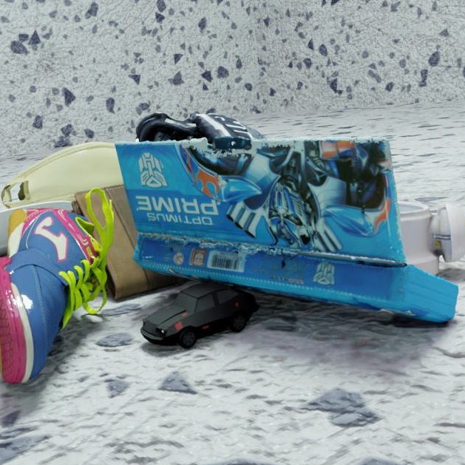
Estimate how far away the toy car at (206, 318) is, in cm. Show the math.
Edges: (141, 333), (254, 296)
Real size ≈ 9.0 cm
Apparent size = √((254 - 141)² + (333 - 296)²) = 119 px
Focal length ≈ 680 px
Distance = focal length × real size / apparent size = 680 × 9.0 / 119 = 51.4 cm
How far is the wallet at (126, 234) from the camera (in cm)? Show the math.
Edges: (105, 187), (148, 292)
Real size ≈ 11.1 cm
Apparent size = √((148 - 105)² + (292 - 187)²) = 113 px
Distance = focal length × real size / apparent size = 680 × 11.1 / 113 = 66.8 cm
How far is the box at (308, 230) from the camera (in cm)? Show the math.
Edges: (137, 230), (457, 286)
Real size ≈ 24.4 cm
Apparent size = √((457 - 137)² + (286 - 230)²) = 325 px
Distance = focal length × real size / apparent size = 680 × 24.4 / 325 = 51.1 cm
